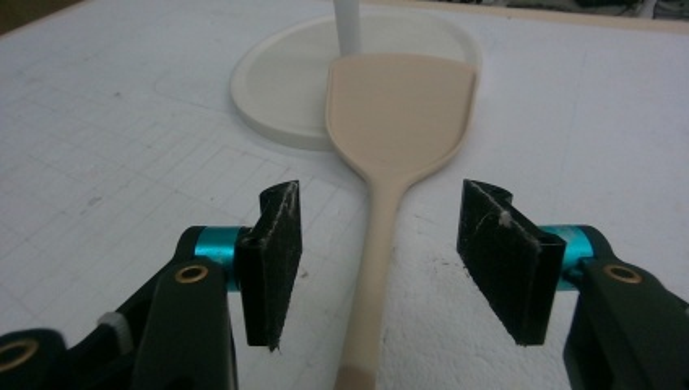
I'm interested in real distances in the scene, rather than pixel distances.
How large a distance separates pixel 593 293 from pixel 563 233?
18mm

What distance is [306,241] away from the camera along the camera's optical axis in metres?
0.191

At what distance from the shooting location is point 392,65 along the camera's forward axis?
0.253m

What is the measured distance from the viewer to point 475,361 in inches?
5.56

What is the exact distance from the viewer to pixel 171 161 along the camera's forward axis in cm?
25.0

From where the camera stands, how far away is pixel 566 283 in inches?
2.90

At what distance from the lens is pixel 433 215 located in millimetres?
193

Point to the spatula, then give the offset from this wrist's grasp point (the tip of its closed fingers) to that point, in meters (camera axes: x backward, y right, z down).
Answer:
(390, 163), offset (-0.101, 0.019, -0.025)

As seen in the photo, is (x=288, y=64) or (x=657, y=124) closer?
(x=657, y=124)

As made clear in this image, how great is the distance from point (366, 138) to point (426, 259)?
0.088 m

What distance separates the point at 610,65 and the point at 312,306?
0.938ft

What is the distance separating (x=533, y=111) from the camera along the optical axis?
0.794 ft

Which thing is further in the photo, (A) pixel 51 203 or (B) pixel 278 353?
(A) pixel 51 203

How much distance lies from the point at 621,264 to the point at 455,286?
10.0 cm

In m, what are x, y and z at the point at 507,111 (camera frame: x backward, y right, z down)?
(-0.245, 0.114, -0.058)

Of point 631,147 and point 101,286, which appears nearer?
point 101,286

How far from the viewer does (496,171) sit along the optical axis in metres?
0.208

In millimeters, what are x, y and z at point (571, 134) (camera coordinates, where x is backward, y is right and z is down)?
(-223, 144, -38)
